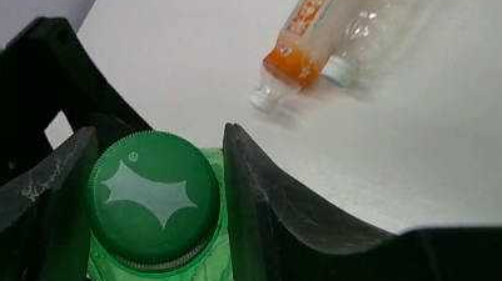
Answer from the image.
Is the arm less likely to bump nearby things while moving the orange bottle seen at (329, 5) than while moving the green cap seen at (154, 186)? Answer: No.
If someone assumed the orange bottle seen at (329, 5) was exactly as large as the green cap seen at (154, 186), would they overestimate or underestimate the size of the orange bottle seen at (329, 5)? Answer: Underestimate.
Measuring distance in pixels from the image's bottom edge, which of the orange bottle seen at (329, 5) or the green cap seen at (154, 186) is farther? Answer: The orange bottle.
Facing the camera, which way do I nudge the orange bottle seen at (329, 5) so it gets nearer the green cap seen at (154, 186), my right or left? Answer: Right.
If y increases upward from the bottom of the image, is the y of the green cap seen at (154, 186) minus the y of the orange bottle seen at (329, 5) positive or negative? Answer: Negative.
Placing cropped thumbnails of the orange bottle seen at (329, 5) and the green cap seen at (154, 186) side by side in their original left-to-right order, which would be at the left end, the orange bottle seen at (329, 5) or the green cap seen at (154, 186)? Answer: The green cap.
